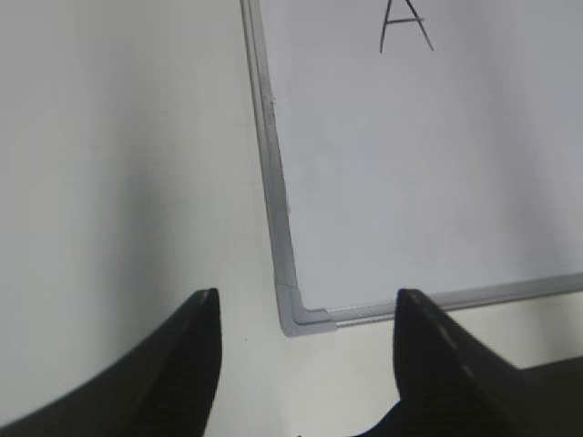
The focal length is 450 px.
Q1. I need to know: is point (561, 19) nearer the camera than point (167, 289) is? (Y/N)
A1. N

Q2. I need to know: is point (312, 39) nearer the camera than point (57, 246) is? (Y/N)
A2. N

Q3. Checking: how far is the bare tabletop at (117, 164) from my camera right now (cm)?
A3. about 43.2 cm

Q4. what depth is point (480, 236) at
[cm]
A4. about 44.1 cm

